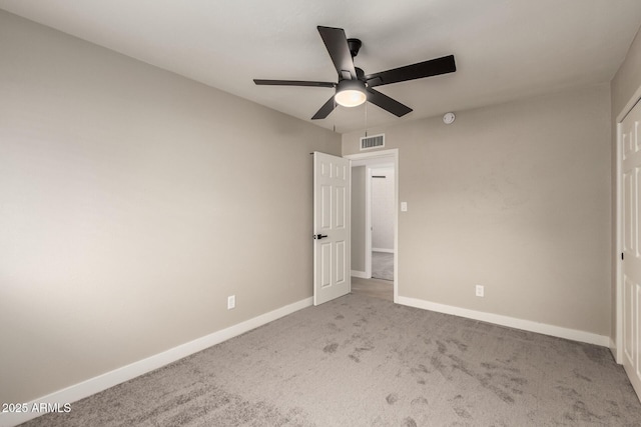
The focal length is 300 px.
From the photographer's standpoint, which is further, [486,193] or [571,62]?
[486,193]

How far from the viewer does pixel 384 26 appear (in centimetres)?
195

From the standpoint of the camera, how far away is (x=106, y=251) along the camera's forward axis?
87.9 inches

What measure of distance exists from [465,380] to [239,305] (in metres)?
2.19

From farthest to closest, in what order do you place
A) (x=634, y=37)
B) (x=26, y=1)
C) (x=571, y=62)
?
(x=571, y=62), (x=634, y=37), (x=26, y=1)

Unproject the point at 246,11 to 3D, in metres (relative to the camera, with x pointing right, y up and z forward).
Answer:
(-0.45, 1.23, 1.82)

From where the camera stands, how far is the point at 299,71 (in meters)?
2.57

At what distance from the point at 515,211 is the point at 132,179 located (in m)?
3.75

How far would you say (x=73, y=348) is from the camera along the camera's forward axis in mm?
2068

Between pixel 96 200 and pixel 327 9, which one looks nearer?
pixel 327 9

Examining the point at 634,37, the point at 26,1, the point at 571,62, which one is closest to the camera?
the point at 26,1

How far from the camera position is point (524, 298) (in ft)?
10.6

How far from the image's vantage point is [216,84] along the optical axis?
2871 mm

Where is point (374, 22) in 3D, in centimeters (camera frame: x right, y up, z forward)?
(34, 122, 191)

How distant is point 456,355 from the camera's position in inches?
105

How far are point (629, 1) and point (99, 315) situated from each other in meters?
3.95

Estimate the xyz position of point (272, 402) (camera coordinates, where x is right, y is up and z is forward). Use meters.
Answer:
(-0.32, -1.29, 2.03)

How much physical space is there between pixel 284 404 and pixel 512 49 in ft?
9.96

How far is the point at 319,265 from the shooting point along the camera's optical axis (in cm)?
409

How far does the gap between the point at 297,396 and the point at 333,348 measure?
76cm

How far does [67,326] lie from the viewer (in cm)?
204

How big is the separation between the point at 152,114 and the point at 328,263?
9.08 feet

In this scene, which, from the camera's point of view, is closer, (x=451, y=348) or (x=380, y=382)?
(x=380, y=382)
